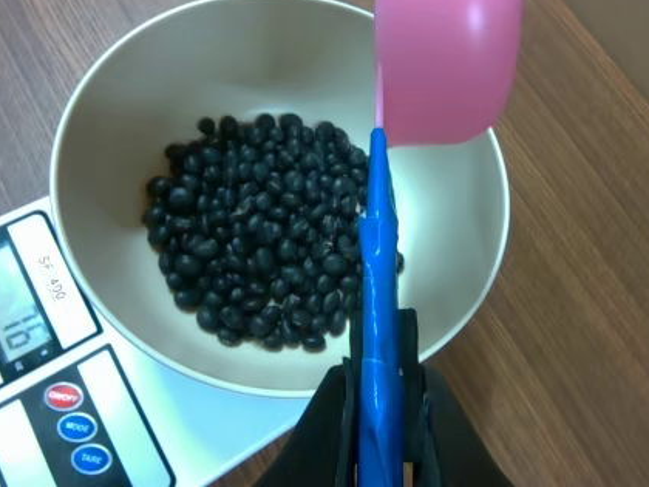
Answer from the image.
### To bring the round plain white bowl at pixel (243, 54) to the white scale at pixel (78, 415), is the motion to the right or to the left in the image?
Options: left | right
left

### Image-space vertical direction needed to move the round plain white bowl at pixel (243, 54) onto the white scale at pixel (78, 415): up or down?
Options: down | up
down

